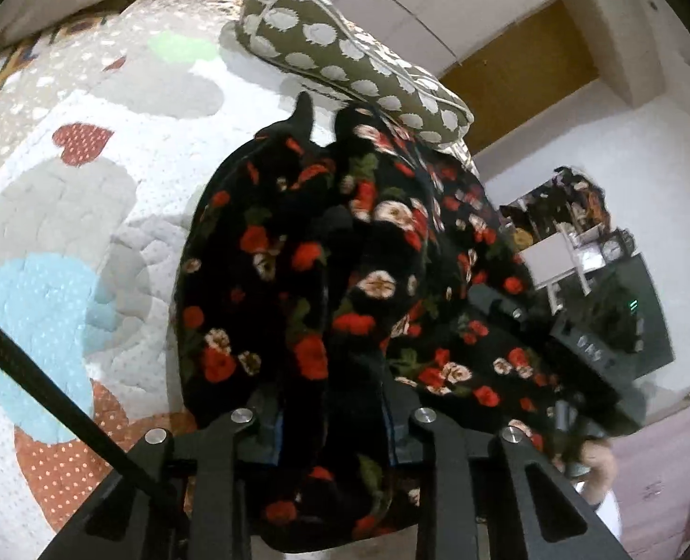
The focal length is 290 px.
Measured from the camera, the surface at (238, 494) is 50 millimetres away.
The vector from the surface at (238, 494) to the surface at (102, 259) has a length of 133 millimetres.
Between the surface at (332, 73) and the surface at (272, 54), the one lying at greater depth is the surface at (332, 73).
